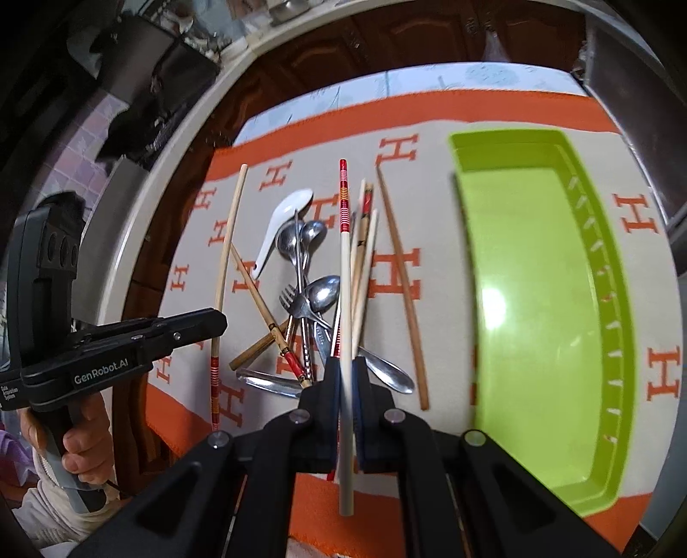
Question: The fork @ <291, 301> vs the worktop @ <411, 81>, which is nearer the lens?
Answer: The fork is nearer.

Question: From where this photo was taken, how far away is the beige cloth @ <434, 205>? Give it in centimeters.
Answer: About 22.1 cm from the camera.

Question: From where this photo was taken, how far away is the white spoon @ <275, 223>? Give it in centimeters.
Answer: It's roughly 28.0 cm from the lens.

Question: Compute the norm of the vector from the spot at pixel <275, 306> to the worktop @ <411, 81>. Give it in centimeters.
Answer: Just about 39.0 cm.

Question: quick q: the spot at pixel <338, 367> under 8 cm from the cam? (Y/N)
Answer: N

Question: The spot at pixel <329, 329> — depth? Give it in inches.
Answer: 8.9 in, roughly.

